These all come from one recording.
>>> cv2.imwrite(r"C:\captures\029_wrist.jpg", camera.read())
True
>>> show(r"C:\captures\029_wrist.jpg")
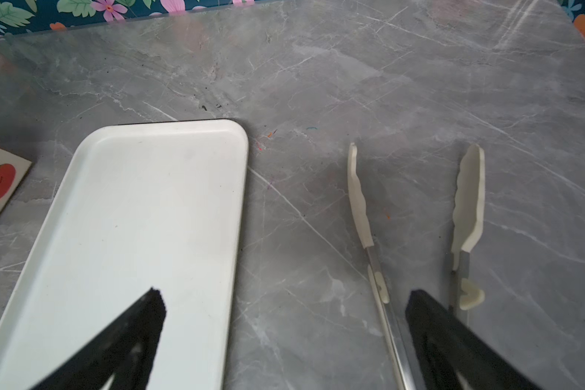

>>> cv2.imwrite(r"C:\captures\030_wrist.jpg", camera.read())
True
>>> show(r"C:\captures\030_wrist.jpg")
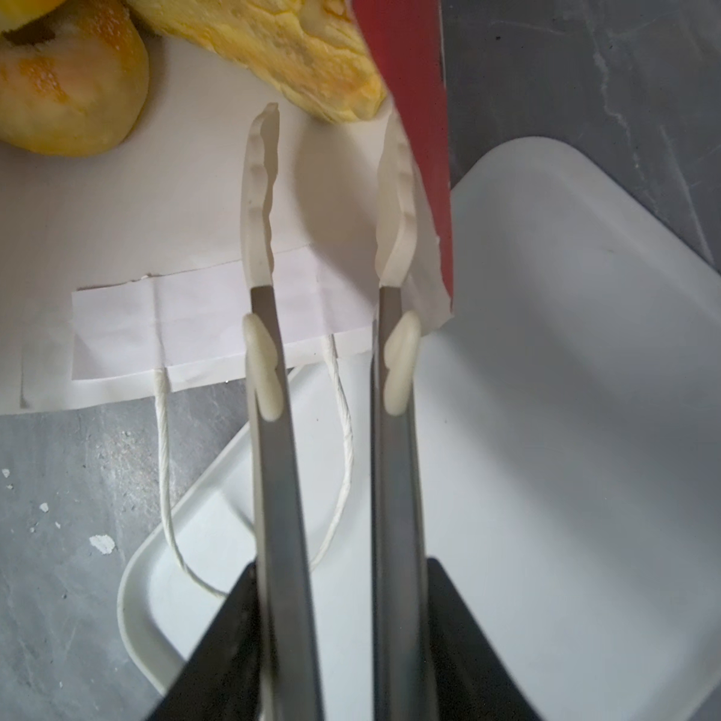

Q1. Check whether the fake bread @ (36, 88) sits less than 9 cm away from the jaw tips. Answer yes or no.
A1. No.

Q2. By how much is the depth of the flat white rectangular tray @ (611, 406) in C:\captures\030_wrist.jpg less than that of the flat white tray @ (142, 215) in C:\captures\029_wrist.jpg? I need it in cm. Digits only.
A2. 7.4

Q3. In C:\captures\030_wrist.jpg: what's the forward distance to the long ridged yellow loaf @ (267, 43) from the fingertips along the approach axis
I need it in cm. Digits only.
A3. 13.5

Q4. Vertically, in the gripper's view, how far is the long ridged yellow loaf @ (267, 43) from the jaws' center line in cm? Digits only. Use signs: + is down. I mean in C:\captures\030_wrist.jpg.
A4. -11.7

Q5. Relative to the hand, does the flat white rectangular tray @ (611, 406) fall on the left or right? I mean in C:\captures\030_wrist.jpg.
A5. right

